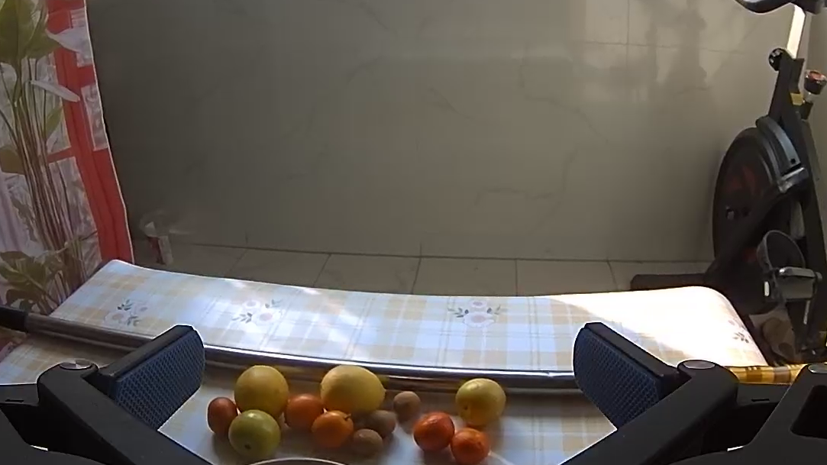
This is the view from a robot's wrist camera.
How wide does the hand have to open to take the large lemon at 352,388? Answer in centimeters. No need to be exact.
6cm
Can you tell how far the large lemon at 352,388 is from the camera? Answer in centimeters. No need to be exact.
52cm
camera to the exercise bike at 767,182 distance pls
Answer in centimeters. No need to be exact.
111cm
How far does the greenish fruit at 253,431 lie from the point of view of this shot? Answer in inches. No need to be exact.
19in
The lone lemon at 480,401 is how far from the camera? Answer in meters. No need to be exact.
0.51m
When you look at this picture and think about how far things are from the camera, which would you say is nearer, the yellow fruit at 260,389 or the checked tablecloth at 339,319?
the yellow fruit
